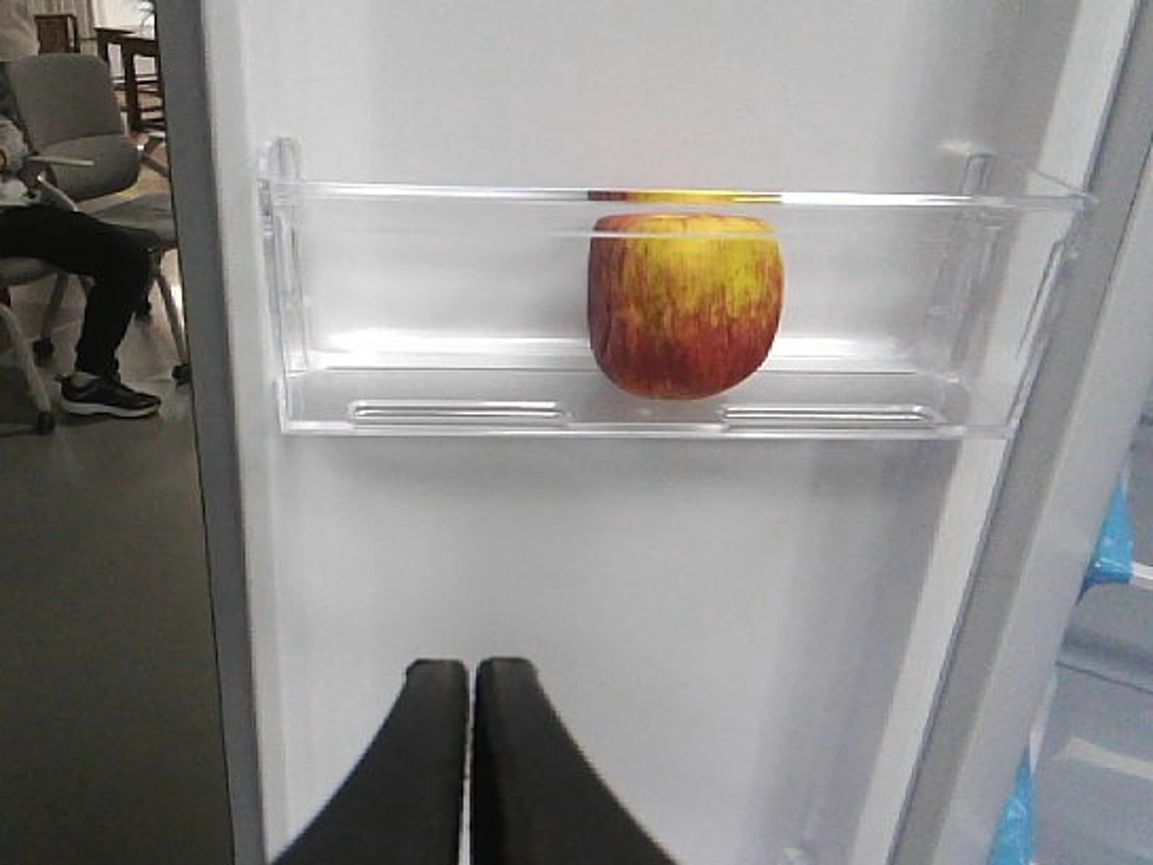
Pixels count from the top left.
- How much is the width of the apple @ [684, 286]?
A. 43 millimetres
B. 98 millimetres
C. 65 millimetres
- C.
